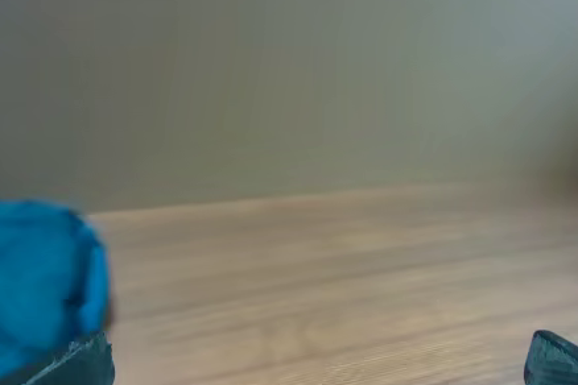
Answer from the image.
(1) Relative to the gripper, how far over to the left or right is the navy fabric at <3, 269>? Give it in inches. Just the number. Count left as positive.
Solution: 11.0
